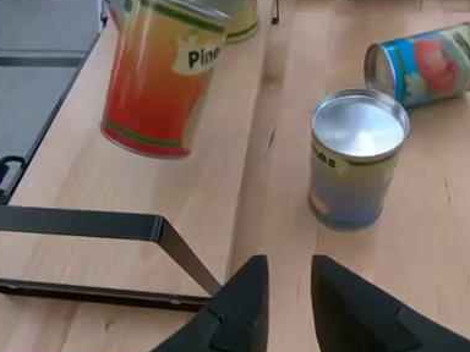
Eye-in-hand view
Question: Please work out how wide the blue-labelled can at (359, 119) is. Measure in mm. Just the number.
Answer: 60

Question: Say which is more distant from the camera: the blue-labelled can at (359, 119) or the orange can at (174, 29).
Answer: blue-labelled can

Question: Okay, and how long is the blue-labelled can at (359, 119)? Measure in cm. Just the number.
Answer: 11.2

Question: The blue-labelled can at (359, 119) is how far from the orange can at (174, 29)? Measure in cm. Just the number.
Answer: 13.7

